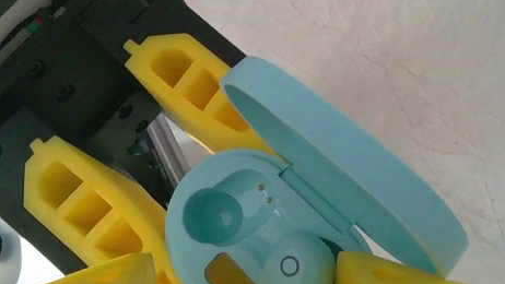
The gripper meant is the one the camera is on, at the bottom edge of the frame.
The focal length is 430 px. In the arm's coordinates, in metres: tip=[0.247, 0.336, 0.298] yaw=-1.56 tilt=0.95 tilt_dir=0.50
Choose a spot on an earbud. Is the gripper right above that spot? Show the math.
Earbud: pixel (295, 283)
Where the gripper would land: (267, 274)
Offset right in the image ~ 0.011 m
Offset up in the image ~ -0.002 m
Image right, in the arm's axes = (cos(yaw), sin(yaw)) = (cos(-1.56), sin(-1.56)) = (0.011, -1.000)
Image up, in the arm's axes = (-sin(yaw), cos(yaw)) = (1.000, 0.011)
Move = offset right * image right + offset up * image up = 0.011 * (0.011, -1.000) + (-0.002) * (1.000, 0.011) = (-0.002, -0.011) m
New position = tip + move = (0.247, 0.336) + (-0.002, -0.011) = (0.245, 0.325) m
Length of the move = sqrt((-0.002)**2 + (-0.011)**2) = 0.011 m
Lined up (within 0.02 m)? 0.011 < 0.02, so yes
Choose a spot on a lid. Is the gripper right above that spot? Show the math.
Lid: pixel (332, 154)
Where the gripper would land: (267, 274)
Offset right in the image ~ 0.027 m
Offset up in the image ~ 0.020 m
Image right, in the arm's axes = (cos(yaw), sin(yaw)) = (cos(-1.56), sin(-1.56)) = (0.011, -1.000)
Image up, in the arm's axes = (-sin(yaw), cos(yaw)) = (1.000, 0.011)
Move = offset right * image right + offset up * image up = 0.027 * (0.011, -1.000) + 0.020 * (1.000, 0.011) = (0.020, -0.027) m
New position = tip + move = (0.247, 0.336) + (0.020, -0.027) = (0.267, 0.309) m
Length of the move = sqrt(0.020**2 + (-0.027)**2) = 0.034 m
Lined up (within 0.02 m)? 0.034 >= 0.02, so no
